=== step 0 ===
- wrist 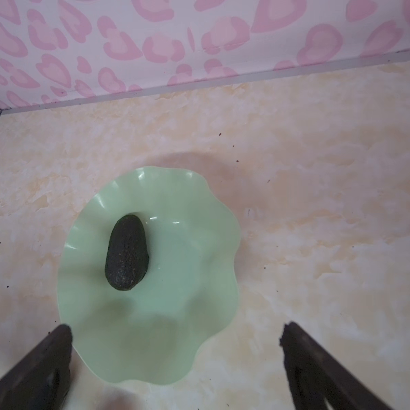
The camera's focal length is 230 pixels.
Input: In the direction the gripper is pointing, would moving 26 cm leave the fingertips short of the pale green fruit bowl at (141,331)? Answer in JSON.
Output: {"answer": false}
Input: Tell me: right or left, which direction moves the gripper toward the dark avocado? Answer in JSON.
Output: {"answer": "left"}
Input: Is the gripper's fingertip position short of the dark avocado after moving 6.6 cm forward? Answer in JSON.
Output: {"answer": true}
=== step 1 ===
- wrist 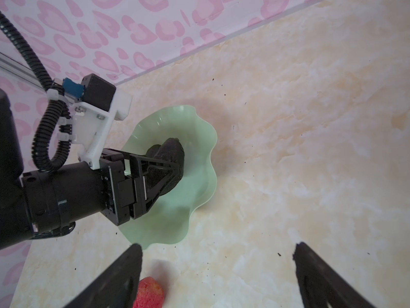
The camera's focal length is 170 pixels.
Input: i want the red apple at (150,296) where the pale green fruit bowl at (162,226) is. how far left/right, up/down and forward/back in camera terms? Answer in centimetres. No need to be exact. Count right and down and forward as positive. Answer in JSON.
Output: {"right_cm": 1, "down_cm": -8, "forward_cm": 4}
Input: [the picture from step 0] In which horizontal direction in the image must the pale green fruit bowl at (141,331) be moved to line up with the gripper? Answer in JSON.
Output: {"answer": "right"}
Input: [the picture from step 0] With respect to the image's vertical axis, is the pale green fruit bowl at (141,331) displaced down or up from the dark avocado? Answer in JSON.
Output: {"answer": "down"}
